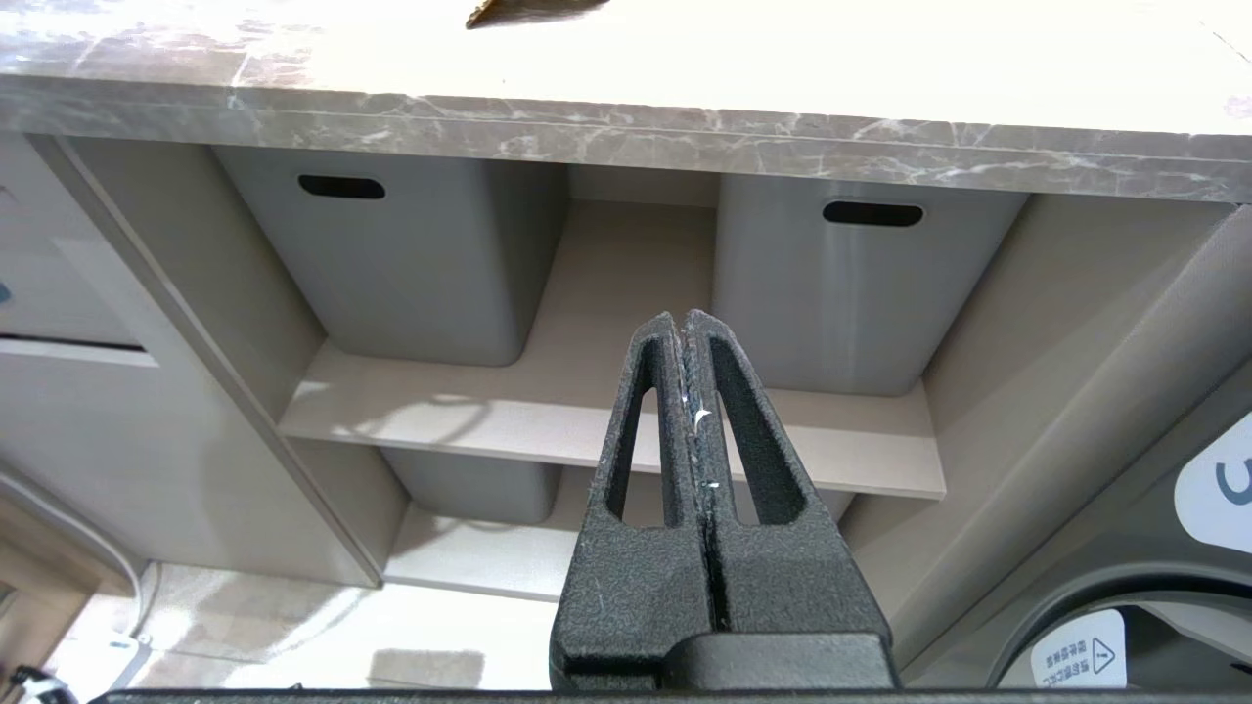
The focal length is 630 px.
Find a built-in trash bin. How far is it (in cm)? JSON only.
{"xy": [854, 260], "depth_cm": 54.2}
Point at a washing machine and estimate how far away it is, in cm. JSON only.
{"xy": [1119, 609], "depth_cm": 36.7}
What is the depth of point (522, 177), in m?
0.654
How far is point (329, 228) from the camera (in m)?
0.584
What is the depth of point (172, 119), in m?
0.353
